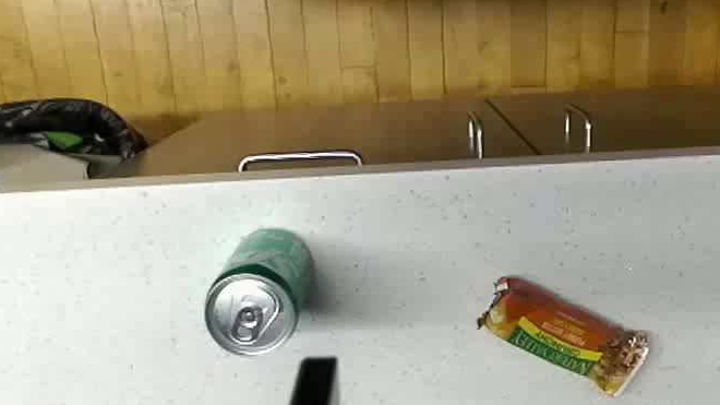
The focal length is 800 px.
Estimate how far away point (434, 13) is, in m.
1.329
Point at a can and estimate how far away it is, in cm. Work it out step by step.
Location: (259, 294)
Endpoints: (219, 276), (303, 308)
Apparent span = sqrt((303 - 219)^2 + (308 - 276)^2) = 90 px
Real span: about 5.3 cm
Distance from the camera = focal length * real span / apparent span = 800 * 5.3 / 90 = 47.1 cm
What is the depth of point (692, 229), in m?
0.570
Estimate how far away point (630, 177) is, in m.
0.557
